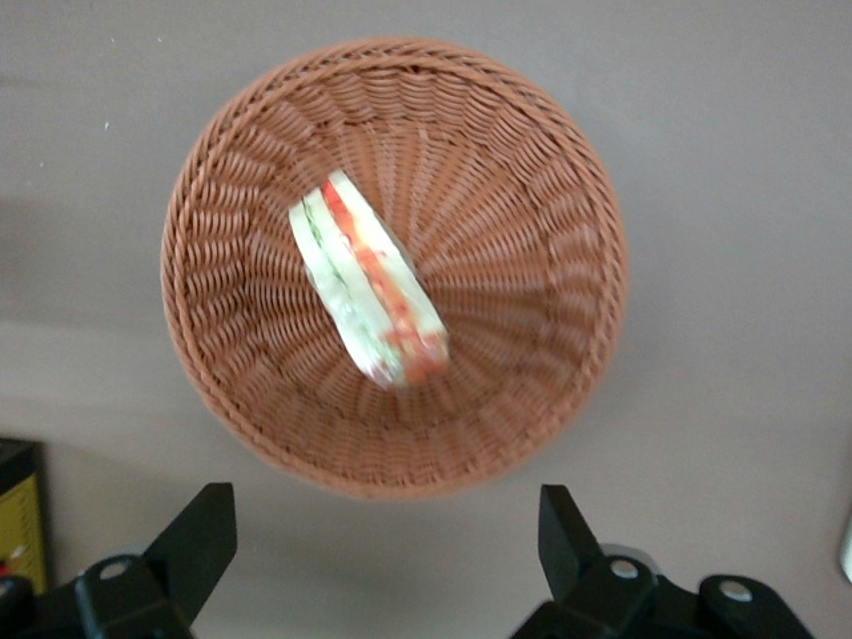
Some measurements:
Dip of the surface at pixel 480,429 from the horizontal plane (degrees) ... 59°
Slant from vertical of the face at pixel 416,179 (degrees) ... 89°
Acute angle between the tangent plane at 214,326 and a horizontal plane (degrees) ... 61°
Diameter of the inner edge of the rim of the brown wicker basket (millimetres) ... 275mm
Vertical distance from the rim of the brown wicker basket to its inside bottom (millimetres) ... 45mm
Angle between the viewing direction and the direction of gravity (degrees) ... 13°
